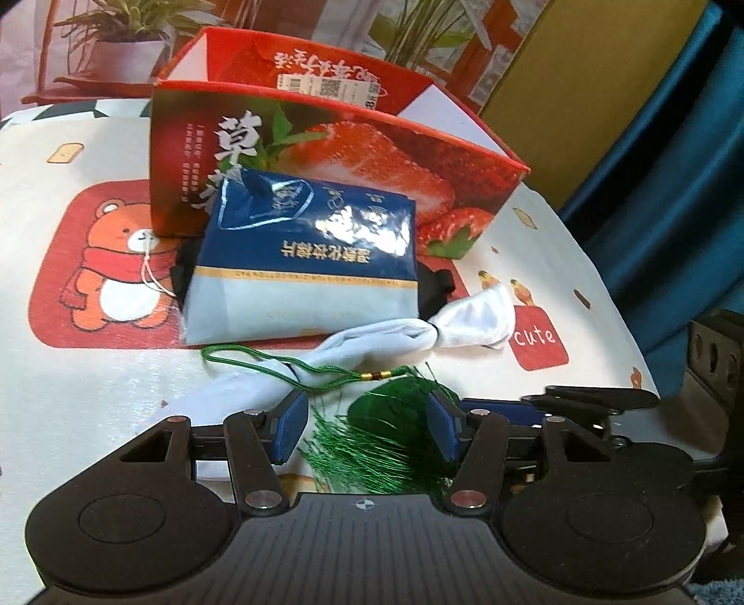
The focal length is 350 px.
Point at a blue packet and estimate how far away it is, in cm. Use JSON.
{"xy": [298, 257], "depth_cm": 19.7}
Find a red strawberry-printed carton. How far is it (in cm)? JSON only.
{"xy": [244, 97], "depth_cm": 16.0}
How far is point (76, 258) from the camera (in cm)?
18.4
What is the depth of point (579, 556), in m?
0.039
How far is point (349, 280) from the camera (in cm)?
21.5
